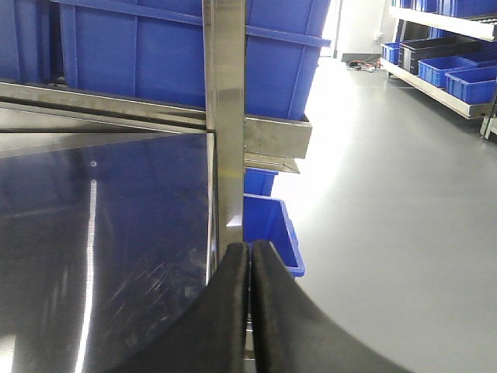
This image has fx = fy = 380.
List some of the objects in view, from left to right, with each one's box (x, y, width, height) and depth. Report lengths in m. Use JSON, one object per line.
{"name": "blue plastic bin", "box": [0, 0, 50, 82], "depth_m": 0.654}
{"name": "metal shelving rack", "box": [0, 0, 311, 270], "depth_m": 0.664}
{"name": "blue plastic bin", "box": [53, 0, 276, 120], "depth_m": 0.682}
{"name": "blue plastic bin", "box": [244, 194, 61, 83], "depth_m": 1.213}
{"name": "blue plastic bin", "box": [447, 67, 50, 37], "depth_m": 2.777}

